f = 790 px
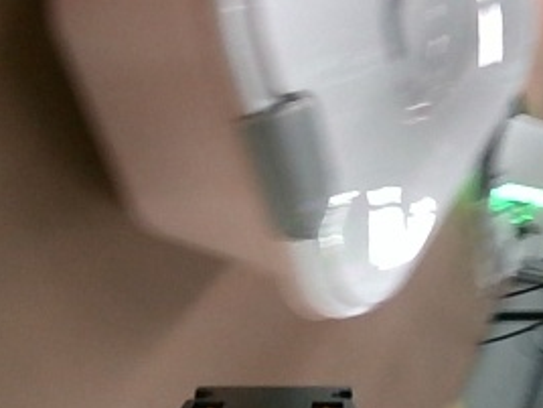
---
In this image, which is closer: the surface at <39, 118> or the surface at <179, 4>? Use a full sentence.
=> Between the surface at <39, 118> and the surface at <179, 4>, the one closer to the camera is the surface at <179, 4>.
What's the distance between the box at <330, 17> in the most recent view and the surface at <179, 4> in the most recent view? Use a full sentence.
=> The distance separating the box at <330, 17> in the most recent view and the surface at <179, 4> in the most recent view is roughly 6.9 cm.
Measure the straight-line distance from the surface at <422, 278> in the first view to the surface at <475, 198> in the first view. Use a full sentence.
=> The surface at <422, 278> in the first view and the surface at <475, 198> in the first view sit about 17.9 cm from each other.
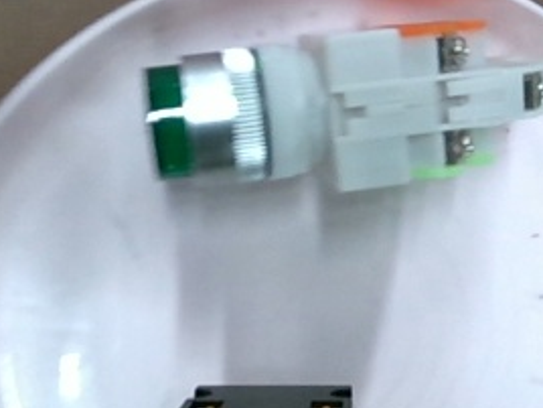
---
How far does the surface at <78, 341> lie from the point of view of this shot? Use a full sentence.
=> The scene depth at the surface at <78, 341> is 18.6 cm.
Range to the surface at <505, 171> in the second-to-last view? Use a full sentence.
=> Seen from the camera, the surface at <505, 171> in the second-to-last view lies at a depth of 99.1 cm.
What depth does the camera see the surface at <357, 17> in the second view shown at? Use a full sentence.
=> The range from the camera to the surface at <357, 17> in the second view shown is 17.3 cm.
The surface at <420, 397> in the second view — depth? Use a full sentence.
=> The z-distance from the camera to the surface at <420, 397> in the second view is 20.1 cm.
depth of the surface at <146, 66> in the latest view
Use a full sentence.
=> The surface at <146, 66> in the latest view has a depth from the camera of 17.2 cm.
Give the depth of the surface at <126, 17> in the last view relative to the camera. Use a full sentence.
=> Relative to the camera, the surface at <126, 17> in the last view sits at a depth of 16.7 cm.
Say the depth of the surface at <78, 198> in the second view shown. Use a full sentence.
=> Relative to the camera, the surface at <78, 198> in the second view shown sits at a depth of 17.8 cm.
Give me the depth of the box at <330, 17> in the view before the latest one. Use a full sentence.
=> The camera's distance to the box at <330, 17> in the view before the latest one comes out to 35.2 cm.
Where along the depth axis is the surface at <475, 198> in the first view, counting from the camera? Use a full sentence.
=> The surface at <475, 198> in the first view sits 102.6 cm from the camera.
